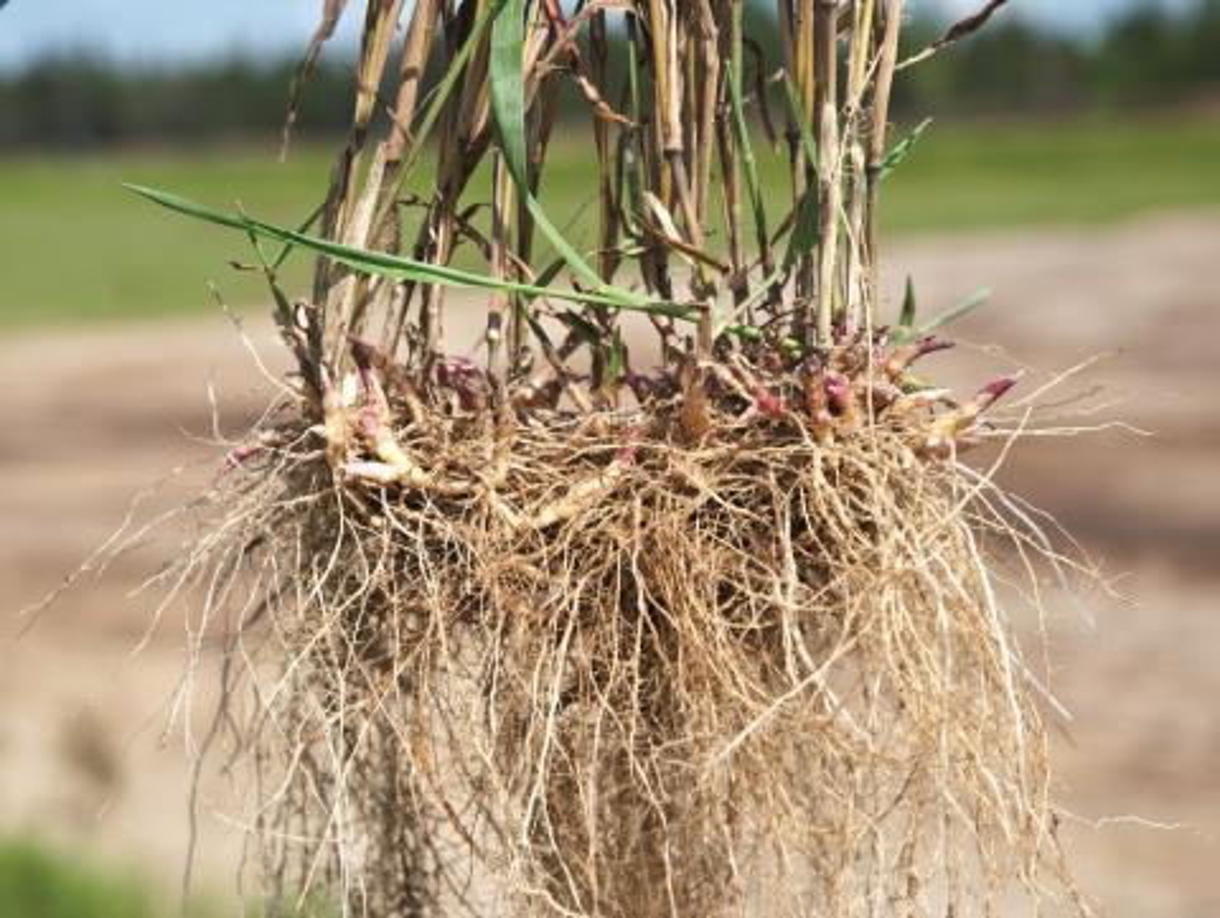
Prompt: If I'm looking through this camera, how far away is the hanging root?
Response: 73.8 centimetres

